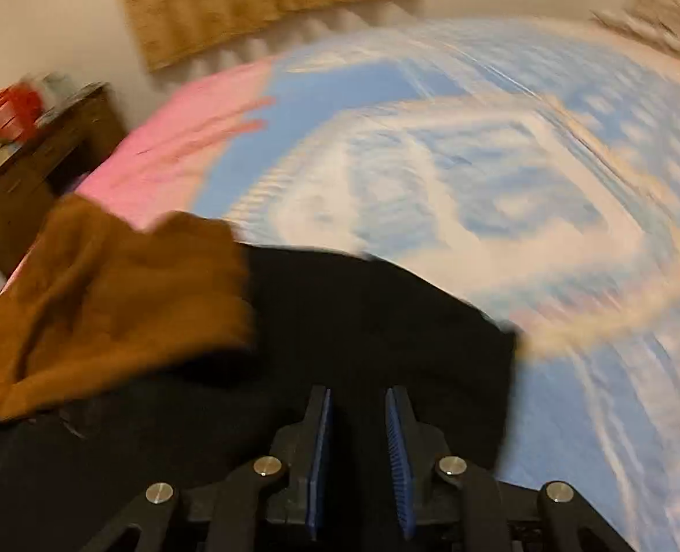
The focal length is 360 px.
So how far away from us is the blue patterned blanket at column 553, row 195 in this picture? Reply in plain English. The estimated depth of the blue patterned blanket at column 553, row 195 from the camera is 18.8 cm.
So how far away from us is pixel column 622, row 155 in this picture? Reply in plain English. The estimated depth of pixel column 622, row 155 from the camera is 20.1 cm.
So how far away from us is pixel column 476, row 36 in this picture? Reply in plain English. The estimated depth of pixel column 476, row 36 from the camera is 57.7 cm.
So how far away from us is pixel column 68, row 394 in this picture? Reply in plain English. The estimated depth of pixel column 68, row 394 from the camera is 13.3 cm.
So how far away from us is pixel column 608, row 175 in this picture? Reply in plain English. The estimated depth of pixel column 608, row 175 from the camera is 19.0 cm.
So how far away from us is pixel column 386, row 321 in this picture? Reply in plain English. The estimated depth of pixel column 386, row 321 from the camera is 14.7 cm.
